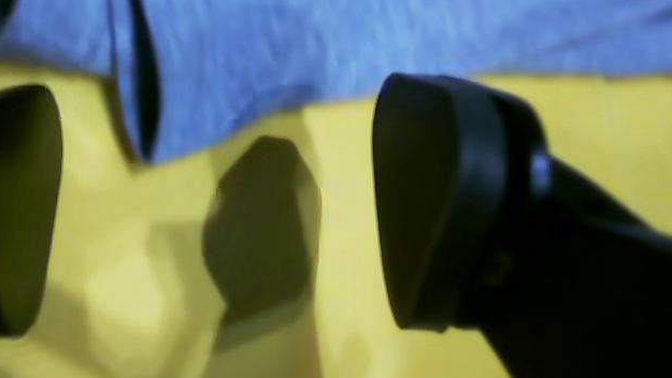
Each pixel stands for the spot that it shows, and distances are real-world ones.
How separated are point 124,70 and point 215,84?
0.021 m

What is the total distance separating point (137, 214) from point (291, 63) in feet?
0.171

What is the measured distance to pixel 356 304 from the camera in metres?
0.147

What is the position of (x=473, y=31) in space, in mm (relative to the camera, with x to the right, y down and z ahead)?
(38, -45, 175)

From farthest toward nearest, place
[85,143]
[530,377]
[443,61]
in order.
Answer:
1. [443,61]
2. [85,143]
3. [530,377]

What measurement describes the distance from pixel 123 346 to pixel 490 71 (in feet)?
0.416

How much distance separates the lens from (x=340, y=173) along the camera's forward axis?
14.8cm

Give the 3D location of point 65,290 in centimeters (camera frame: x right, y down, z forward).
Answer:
(-5.4, 2.0, 11.0)

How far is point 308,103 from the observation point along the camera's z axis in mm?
143

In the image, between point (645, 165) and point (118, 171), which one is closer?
point (118, 171)

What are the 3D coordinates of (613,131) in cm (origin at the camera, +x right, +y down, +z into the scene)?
(9.1, -2.0, 21.5)

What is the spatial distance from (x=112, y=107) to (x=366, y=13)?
71 millimetres

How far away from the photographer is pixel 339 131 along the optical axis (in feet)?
0.488

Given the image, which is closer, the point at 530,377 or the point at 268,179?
the point at 530,377

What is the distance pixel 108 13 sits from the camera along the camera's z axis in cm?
11.5

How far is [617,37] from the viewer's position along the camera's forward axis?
0.693 feet

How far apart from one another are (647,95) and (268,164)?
0.154 meters

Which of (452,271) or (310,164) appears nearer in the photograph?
(452,271)

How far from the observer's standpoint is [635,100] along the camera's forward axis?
0.223 metres

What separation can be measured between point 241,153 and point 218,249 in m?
0.023

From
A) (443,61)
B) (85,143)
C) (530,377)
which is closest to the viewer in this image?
(530,377)

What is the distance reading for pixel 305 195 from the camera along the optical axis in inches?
5.60

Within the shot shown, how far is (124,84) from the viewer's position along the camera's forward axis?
11.7 cm
